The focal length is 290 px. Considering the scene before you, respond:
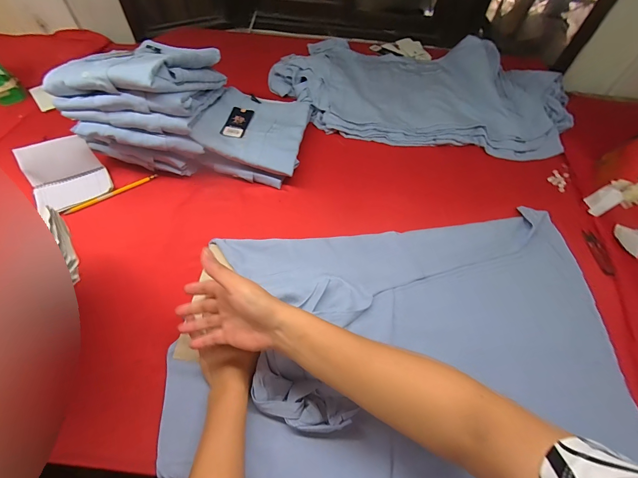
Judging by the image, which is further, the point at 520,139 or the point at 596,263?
the point at 520,139

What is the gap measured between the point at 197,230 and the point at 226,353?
10.71 inches

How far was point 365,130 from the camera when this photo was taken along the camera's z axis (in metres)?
0.70

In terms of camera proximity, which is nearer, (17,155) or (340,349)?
(340,349)

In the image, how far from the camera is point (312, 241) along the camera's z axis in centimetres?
53.2

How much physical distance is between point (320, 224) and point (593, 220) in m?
0.55

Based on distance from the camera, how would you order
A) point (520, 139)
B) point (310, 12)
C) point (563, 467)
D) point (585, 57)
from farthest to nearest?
point (310, 12)
point (585, 57)
point (520, 139)
point (563, 467)

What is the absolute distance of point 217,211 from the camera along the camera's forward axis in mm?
588

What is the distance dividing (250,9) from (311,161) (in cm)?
100.7

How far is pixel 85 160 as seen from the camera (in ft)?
1.97

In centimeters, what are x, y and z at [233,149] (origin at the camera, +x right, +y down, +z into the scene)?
(-16.8, -17.6, 56.2)

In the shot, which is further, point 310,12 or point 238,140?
point 310,12

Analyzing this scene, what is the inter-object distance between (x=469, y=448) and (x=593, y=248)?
0.52 metres

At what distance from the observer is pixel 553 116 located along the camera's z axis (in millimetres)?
720

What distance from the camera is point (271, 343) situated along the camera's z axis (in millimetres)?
313

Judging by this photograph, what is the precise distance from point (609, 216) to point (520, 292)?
276 mm

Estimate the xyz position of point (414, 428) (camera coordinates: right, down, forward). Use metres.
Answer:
(0.094, 0.187, 0.281)

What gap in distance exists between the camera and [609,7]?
0.83 metres

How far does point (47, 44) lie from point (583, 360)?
156.4 cm

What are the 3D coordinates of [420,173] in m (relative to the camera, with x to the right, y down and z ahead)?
(0.225, -0.146, 0.634)

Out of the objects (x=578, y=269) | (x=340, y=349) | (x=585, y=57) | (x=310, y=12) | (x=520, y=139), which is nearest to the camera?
(x=340, y=349)

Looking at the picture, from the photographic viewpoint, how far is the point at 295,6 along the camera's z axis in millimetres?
1191

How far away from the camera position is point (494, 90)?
74.5 centimetres
